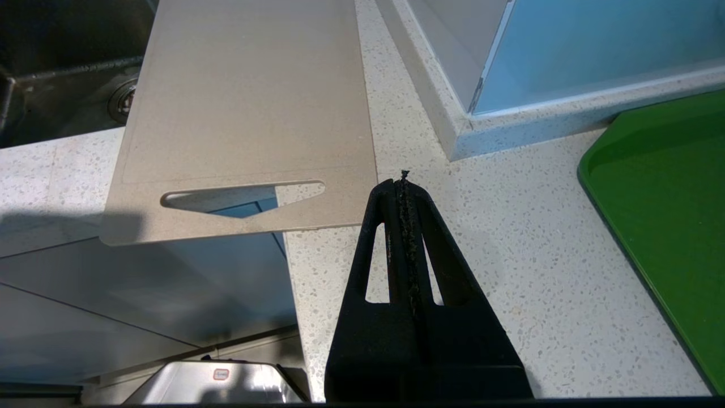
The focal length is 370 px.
The spot at (180, 254) lies at roughly 459 mm from the camera.
The distance between the lens and the spot at (77, 98) is 666 mm.
In camera coordinates, the spot at (541, 127) has a depth of 343 mm.
Relative to the camera, the spot at (595, 141) sits at a depth of 367 mm.
The spot at (196, 110) lies at roughly 379 mm from the camera.
The spot at (249, 143) appears at a camera distance of 361 mm.
In this image, the depth of the spot at (615, 181) is roughly 347 mm.
